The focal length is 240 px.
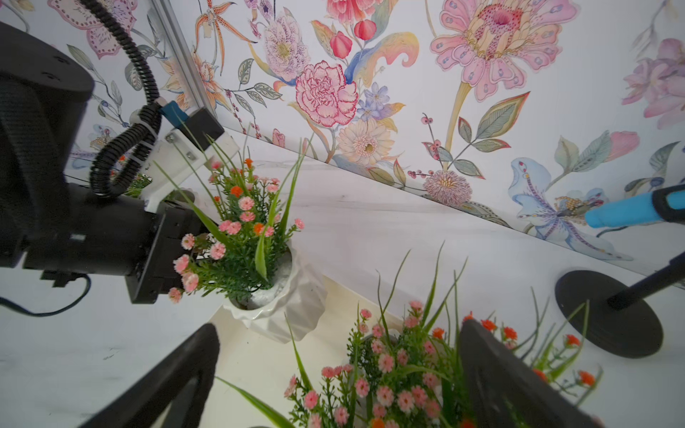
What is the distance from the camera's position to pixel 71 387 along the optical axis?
0.318m

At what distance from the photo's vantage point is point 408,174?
0.515 metres

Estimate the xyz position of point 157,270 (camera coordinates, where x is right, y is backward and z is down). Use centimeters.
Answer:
(-12.4, -16.8, 4.3)

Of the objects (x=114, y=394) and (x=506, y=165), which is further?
(x=506, y=165)

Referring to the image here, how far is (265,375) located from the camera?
316 millimetres

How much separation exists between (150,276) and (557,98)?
19.07 inches

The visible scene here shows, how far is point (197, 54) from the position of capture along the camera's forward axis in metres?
0.635

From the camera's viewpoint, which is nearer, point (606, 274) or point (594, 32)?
point (594, 32)

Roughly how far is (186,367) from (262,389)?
0.939 feet

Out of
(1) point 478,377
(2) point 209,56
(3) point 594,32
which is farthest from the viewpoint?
(2) point 209,56

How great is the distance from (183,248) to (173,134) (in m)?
0.089

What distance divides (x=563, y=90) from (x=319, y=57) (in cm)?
38.4

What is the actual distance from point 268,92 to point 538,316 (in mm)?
658

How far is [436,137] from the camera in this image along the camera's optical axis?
435mm

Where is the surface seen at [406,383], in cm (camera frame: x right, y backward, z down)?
(4.9, -16.5, 11.5)

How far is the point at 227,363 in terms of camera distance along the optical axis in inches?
12.84

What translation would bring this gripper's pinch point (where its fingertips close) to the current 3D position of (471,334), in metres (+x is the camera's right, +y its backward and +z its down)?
(0.048, 0.011, -0.008)

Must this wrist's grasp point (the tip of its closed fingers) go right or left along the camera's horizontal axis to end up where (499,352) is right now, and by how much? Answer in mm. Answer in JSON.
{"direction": "right", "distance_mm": 49}

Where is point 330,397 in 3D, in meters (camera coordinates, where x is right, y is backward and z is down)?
(-0.003, -0.186, 0.139)

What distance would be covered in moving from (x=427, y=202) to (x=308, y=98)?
1.092 feet

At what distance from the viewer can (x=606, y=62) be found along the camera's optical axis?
0.910 feet

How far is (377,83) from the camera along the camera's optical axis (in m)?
0.433

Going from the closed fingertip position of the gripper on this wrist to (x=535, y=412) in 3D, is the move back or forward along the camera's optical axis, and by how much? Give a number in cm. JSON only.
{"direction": "back", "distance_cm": 3.7}

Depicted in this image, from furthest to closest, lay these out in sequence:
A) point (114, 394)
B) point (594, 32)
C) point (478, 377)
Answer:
1. point (114, 394)
2. point (594, 32)
3. point (478, 377)

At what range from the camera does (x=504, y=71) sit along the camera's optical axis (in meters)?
0.329

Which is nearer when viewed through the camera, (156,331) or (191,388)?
(191,388)

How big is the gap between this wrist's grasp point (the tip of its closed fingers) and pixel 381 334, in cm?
11.9
